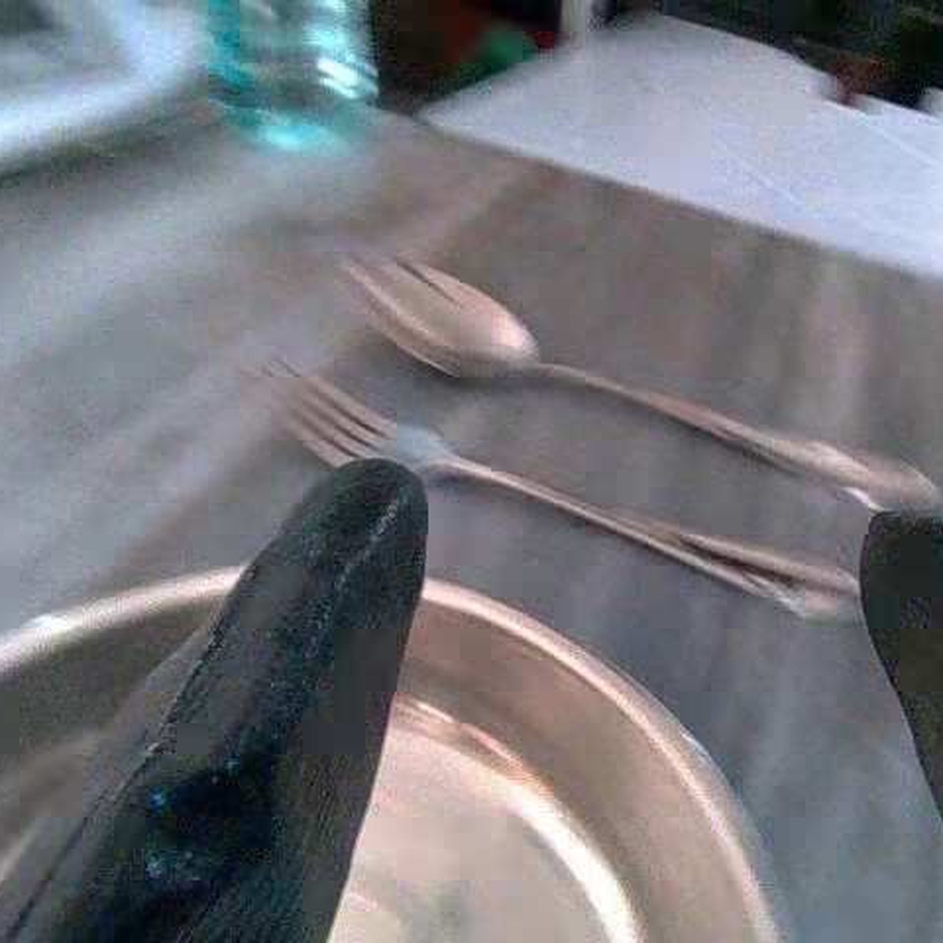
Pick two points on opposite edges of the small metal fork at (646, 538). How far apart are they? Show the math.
Physical span: about 17.5 cm
Endpoints: (275, 402), (848, 613)
Span in the image = sqrt((848 - 275)^2 + (613 - 402)^2) = 611 px
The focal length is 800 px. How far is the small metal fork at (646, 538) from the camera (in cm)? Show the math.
Distance = focal length * physical span / span in the image = 800 * 17.5 / 611 = 22.9 cm
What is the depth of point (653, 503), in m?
0.22
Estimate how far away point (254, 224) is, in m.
0.32
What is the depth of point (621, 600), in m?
0.20
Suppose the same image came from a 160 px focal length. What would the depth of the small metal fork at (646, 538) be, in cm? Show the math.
Distance = focal length * physical span / span in the image = 160 * 17.5 / 611 = 4.6 cm
